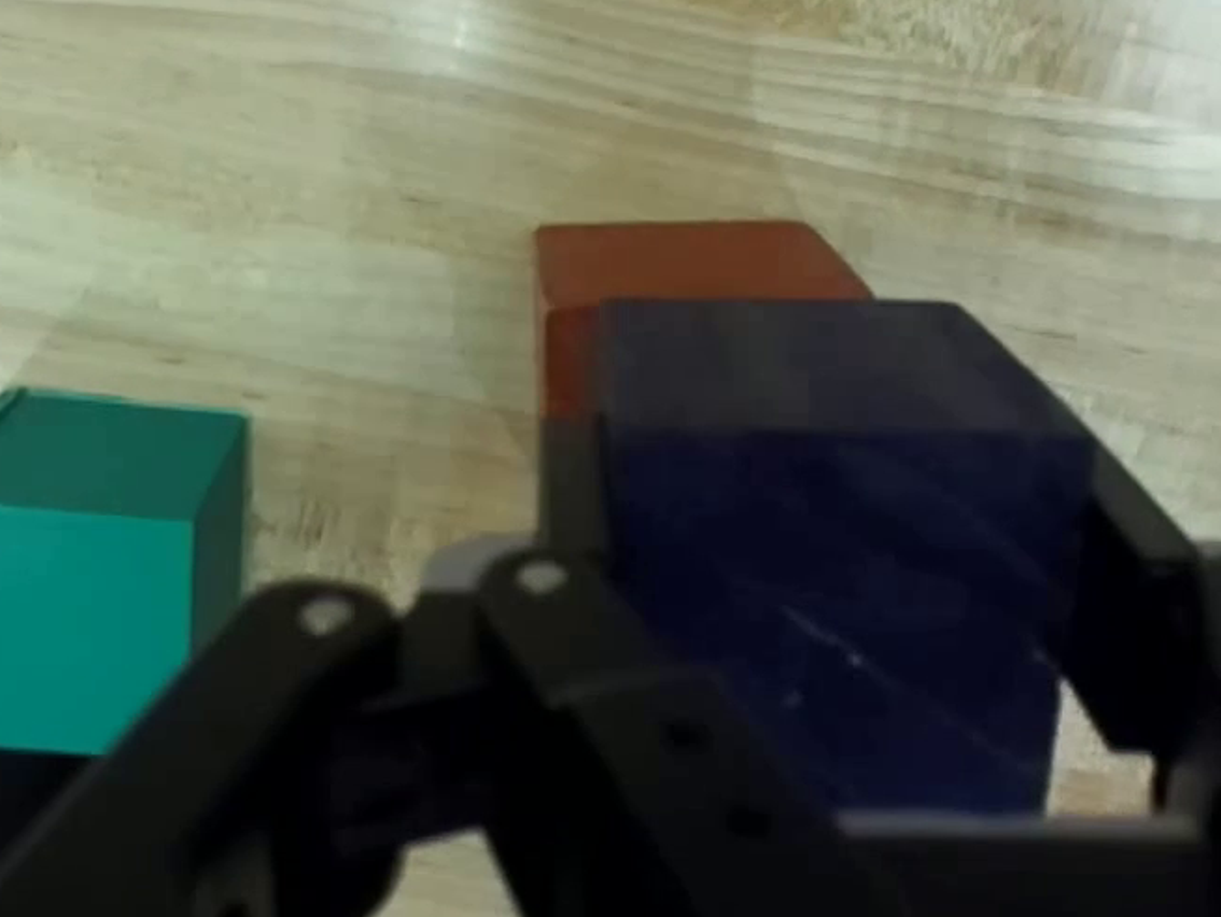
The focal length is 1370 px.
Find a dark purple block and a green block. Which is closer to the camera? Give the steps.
Dark purple block: at (850, 578), depth ≈ 14.1 cm
Green block: at (49, 615), depth ≈ 21.4 cm
Depths: 14.1 < 21.4
Closer: dark purple block
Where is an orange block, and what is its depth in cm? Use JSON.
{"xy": [684, 262], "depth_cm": 22.4}
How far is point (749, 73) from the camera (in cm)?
23.6
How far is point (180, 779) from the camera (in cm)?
9.5
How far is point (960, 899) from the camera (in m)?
0.09
